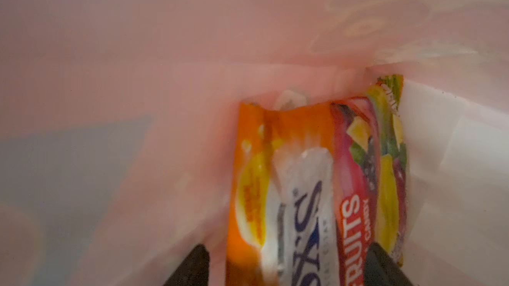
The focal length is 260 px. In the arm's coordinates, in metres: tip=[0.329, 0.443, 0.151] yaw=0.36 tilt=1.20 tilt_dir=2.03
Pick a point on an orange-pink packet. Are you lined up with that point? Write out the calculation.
Orange-pink packet: pixel (302, 200)
Where the gripper would land if lowered vertically: (283, 257)
Offset right in the image: about 0.010 m
Offset up in the image: about 0.013 m
Image right, in the arm's axes = (cos(yaw), sin(yaw)) = (cos(0.36), sin(0.36)) = (0.936, 0.352)
Image up, in the arm's axes = (-sin(yaw), cos(yaw)) = (-0.352, 0.936)
Move = offset right * image right + offset up * image up = 0.010 * (0.936, 0.352) + 0.013 * (-0.352, 0.936) = (0.005, 0.016) m
Goal = tip + move = (0.329, 0.443) + (0.005, 0.016) = (0.334, 0.459) m
Length of the move = sqrt(0.005^2 + 0.016^2) = 0.017 m
Lined up (within 0.02 m)? 0.017 < 0.02, so yes
